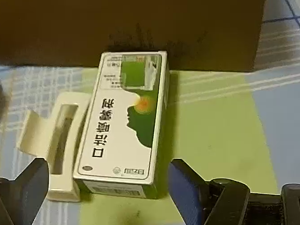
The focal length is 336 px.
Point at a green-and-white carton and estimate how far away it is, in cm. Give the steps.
Position in the image: (126, 126)
Opposite edges: (87, 118), (160, 125)
Size in the image = √((160 − 87)² + (125 − 118)²) = 73 px
Real size ≈ 5.5 cm
Distance from the camera = focal length × real size / size in the image = 336 × 5.5 / 73 = 25.3 cm
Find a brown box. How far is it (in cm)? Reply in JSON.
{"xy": [90, 18], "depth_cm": 25.9}
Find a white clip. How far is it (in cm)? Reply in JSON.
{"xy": [61, 144], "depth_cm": 24.5}
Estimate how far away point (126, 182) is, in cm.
21.2
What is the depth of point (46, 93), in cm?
31.1
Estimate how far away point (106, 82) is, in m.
0.264
